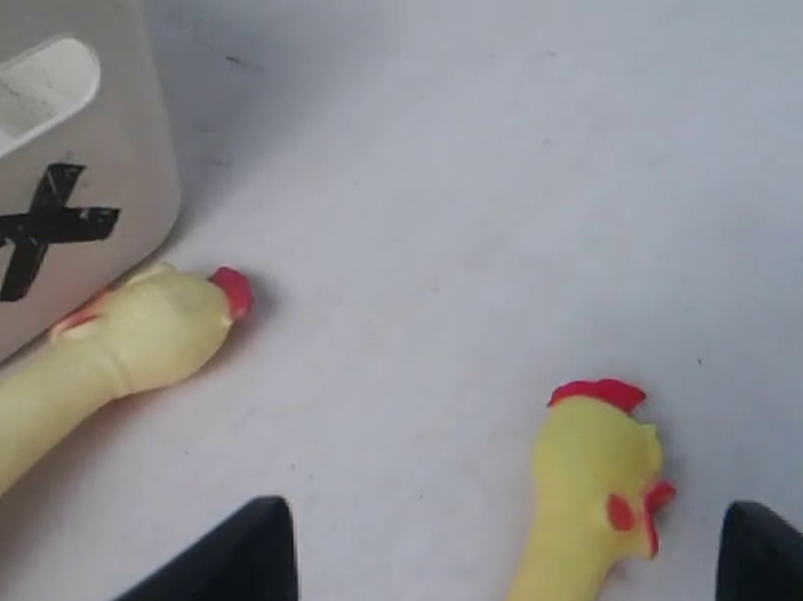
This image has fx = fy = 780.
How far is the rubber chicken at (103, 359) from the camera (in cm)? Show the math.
True size ≈ 3.7 cm
Endpoints: (74, 313), (126, 395)
Apparent size = √((126 - 74)² + (395 - 313)²) = 97 px
Distance from the camera = focal length · true size / apparent size = 780 · 3.7 / 97 = 29.8 cm
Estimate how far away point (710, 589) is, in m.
0.293
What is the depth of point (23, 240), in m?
0.280
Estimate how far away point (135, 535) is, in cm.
28.3
